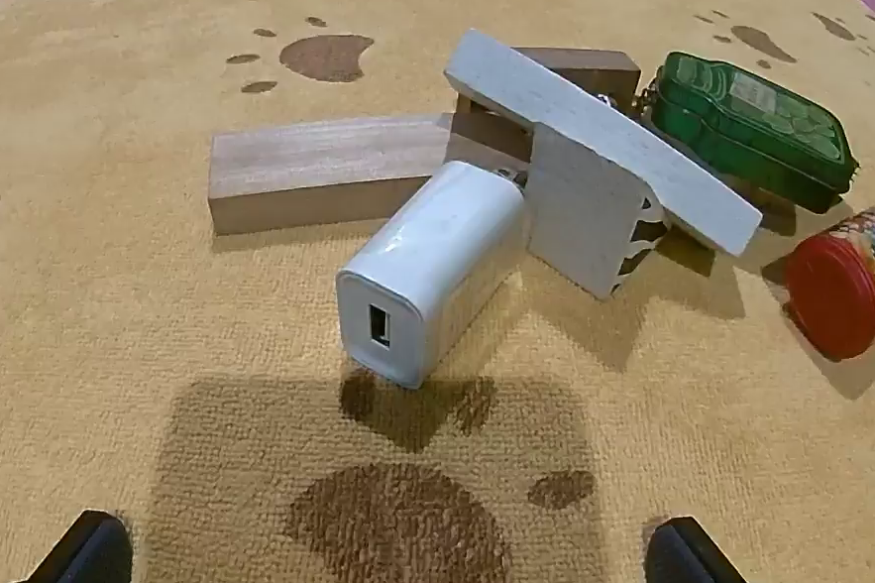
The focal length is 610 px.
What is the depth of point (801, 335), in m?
0.14
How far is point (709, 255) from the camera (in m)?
0.16
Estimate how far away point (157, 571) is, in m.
0.11
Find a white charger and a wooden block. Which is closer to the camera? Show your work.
White charger: at (410, 292), depth ≈ 11.3 cm
Wooden block: at (487, 73), depth ≈ 14.2 cm
Compare the depths: 11.3 < 14.2
Answer: white charger
